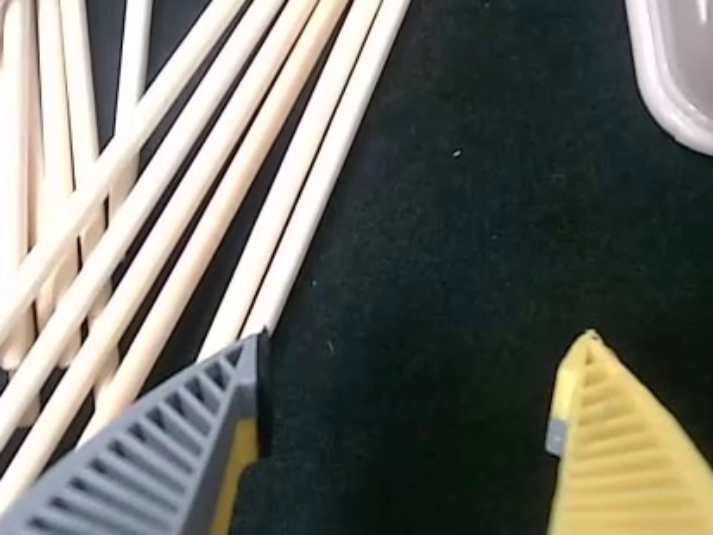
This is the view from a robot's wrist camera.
Which is farther away in this picture, the pale wooden chopsticks located at (125, 126) or the spot at (263, 404)?
the pale wooden chopsticks located at (125, 126)
In three-dimensional space, how far apart are the pale wooden chopsticks located at (125, 126) and the spot at (523, 489)?
approx. 10.8 cm
What's the camera depth reading for the spot at (26, 266)?
approx. 15.6 cm
depth of the spot at (182, 133)
approx. 16.5 cm
